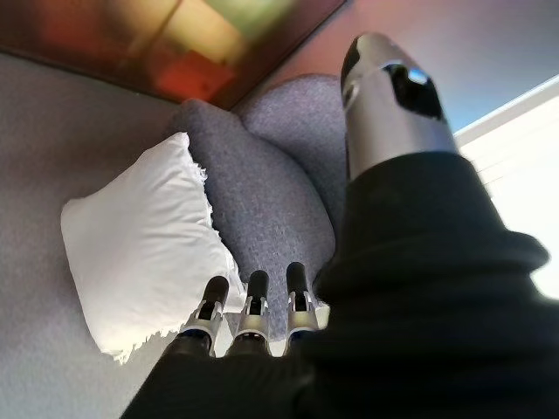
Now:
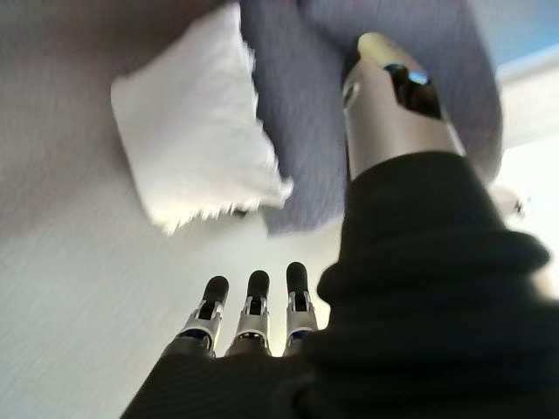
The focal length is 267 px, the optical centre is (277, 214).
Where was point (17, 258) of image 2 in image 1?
out of view
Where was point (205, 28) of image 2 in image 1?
[156, 155]
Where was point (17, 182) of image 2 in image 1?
out of view
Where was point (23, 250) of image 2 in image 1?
out of view
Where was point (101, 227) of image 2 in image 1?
[39, 371]
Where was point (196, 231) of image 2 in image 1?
[157, 352]
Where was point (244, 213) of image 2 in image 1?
hidden
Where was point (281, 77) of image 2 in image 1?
[232, 186]
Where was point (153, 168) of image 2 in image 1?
[102, 293]
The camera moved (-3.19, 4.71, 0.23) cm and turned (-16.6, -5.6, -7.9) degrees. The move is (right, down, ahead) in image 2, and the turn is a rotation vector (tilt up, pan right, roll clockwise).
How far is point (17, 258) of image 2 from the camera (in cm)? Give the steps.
Same point in image 1: out of view, so can't triangulate
Depth by eye ~ 49.0 cm
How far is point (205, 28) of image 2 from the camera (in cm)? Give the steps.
Same point in image 1: (156, 155)
Lens distortion: small
Corrected for the turn = (156, 155) rotated by (16.6, 5.6, 7.9) degrees = (189, 54)
Parallax in y = 54 - 28 = 26 px
Pixels from centre = 54 - 214 = -160 px
Depth = (focal length * move down - pixels from centre * move ahead) / parallax = (267 * 4.71 - (-160) * 0.23) / 26 = (1257.57 - (-36.8)) / 26 = 1294.37 / 26 = 49.8 cm
